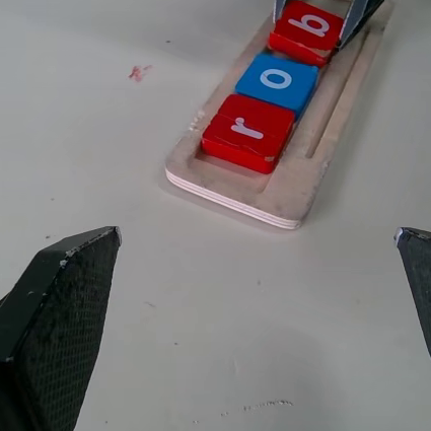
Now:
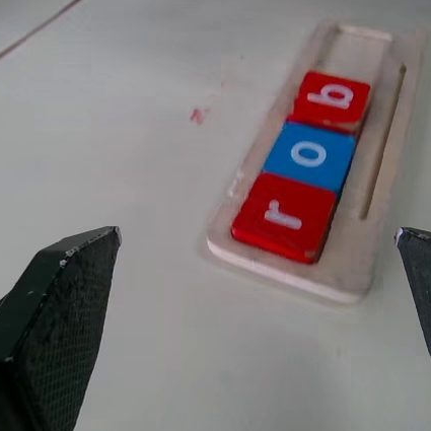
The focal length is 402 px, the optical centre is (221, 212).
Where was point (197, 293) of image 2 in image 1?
[150, 212]
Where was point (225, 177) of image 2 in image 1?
[187, 115]
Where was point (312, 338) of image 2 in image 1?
[250, 255]
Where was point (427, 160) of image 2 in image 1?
[376, 111]
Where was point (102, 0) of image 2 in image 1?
out of view
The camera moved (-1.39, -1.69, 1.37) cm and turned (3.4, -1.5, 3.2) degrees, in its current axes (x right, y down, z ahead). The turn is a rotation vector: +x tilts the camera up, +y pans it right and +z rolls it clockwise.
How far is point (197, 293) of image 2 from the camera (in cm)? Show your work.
In image 1: (150, 212)
Lens distortion: small
With the camera's turn undone = (150, 212) rotated by (-3.4, 1.5, -3.2) degrees = (161, 239)
Disparity in y = 239 - 293 = -54 px
Pixels from centre = 239 - 212 = 27 px
Depth = (focal length * move down - pixels from centre * move ahead) / disparity = (402 * (-1.69) - 27 * 1.37) / (-54) = (-679.38 - 36.99) / (-54) = -716.37 / (-54) = 13.3 cm
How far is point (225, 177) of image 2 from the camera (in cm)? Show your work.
In image 1: (187, 115)
Lens distortion: small
With the camera's turn undone = (187, 115) rotated by (-3.4, 1.5, -3.2) degrees = (193, 142)
Disparity in y = 142 - 177 = -35 px
Pixels from centre = 142 - 212 = -70 px
Depth = (focal length * move down - pixels from centre * move ahead) / disparity = (402 * (-1.69) - (-70) * 1.37) / (-35) = (-679.38 - (-95.9)) / (-35) = -583.48 / (-35) = 16.7 cm
